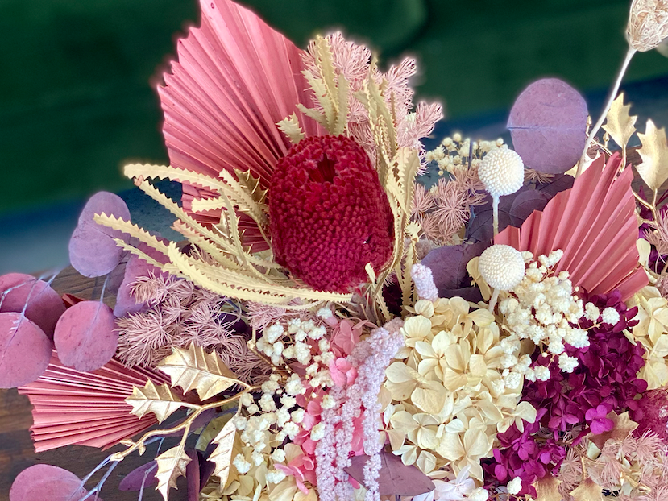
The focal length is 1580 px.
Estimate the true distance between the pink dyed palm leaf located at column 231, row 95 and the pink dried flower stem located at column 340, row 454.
Roughly 20.3cm.

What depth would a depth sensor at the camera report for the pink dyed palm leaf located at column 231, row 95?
Roughly 85.6cm.

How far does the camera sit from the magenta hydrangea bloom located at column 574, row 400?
Roughly 84.8cm.

